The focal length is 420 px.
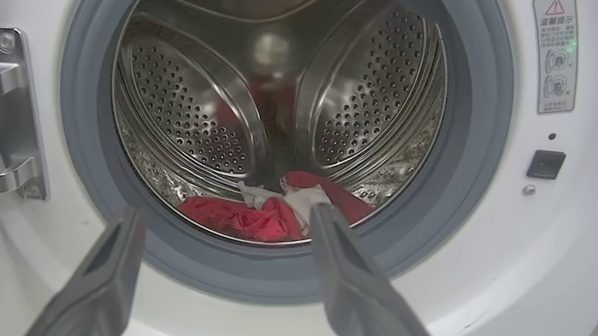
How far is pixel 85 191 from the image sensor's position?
0.335 meters

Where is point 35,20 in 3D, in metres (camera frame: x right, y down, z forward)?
(-0.185, -0.105, 0.277)

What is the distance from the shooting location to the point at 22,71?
11.19 inches

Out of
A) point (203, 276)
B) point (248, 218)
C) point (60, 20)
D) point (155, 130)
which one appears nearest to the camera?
point (60, 20)

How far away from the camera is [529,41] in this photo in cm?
30.4

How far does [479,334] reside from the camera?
0.387 m

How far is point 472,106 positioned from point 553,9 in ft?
0.244

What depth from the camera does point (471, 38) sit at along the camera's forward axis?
30.1cm

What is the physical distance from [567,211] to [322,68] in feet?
1.559

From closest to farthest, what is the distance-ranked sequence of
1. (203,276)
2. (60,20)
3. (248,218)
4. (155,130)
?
(60,20)
(203,276)
(248,218)
(155,130)

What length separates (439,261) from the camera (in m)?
0.378

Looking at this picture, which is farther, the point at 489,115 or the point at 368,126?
the point at 368,126

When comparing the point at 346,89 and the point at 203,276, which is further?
the point at 346,89

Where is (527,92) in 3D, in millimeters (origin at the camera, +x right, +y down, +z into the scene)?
(156, -52, 319)

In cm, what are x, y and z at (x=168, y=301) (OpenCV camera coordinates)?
(-12.5, 12.8, 38.6)

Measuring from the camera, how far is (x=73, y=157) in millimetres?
319

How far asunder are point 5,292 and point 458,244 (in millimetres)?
404

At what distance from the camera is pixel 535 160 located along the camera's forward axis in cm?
34.0

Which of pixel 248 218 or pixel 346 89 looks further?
pixel 346 89

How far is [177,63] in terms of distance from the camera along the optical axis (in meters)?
0.692

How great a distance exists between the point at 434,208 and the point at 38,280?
0.348 meters

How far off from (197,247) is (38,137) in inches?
6.93

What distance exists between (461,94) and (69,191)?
320mm
